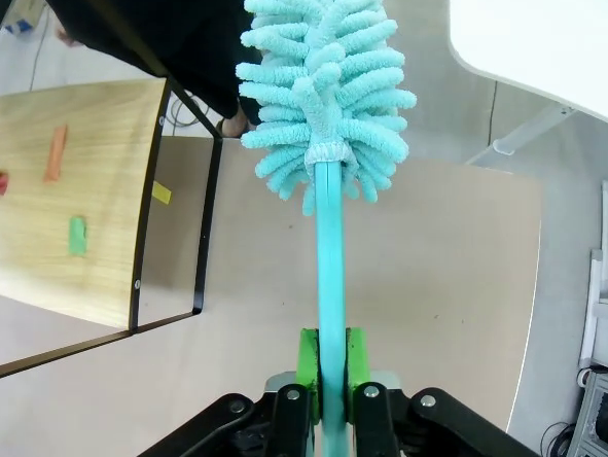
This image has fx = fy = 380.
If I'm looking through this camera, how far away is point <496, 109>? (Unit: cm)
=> 124.8
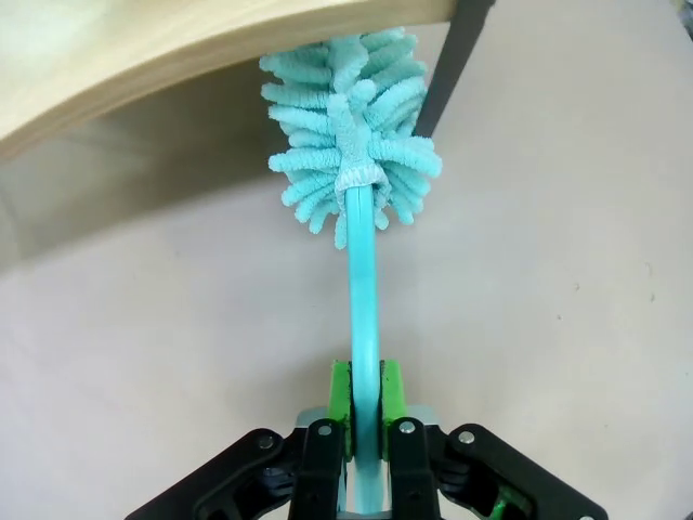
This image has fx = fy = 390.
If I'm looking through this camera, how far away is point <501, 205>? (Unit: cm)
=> 23.4
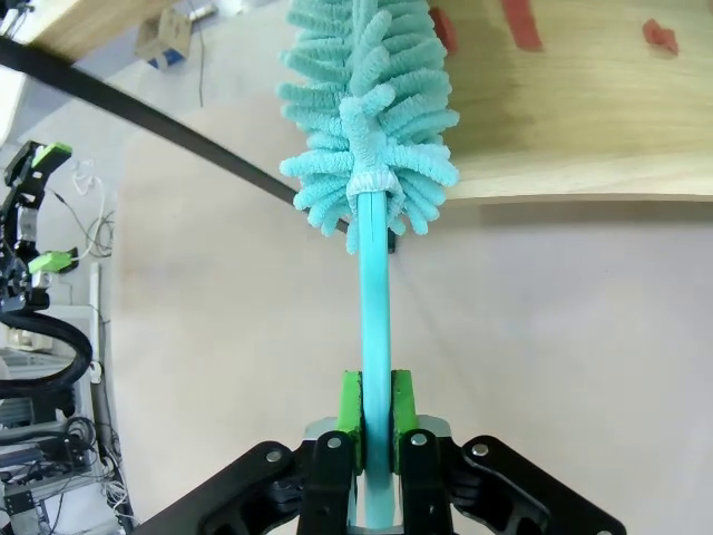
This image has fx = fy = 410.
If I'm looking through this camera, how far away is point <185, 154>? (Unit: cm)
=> 51.1
